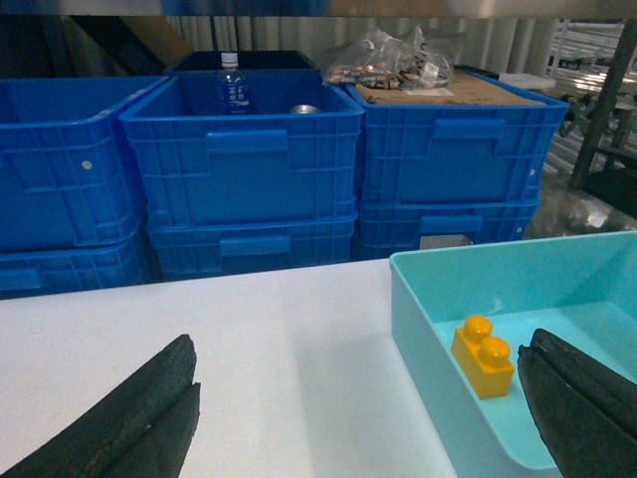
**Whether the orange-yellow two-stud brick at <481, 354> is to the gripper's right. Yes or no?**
Yes

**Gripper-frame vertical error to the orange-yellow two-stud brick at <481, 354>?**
Down: 19.8 cm

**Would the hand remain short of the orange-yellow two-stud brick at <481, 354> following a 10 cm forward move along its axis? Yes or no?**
Yes

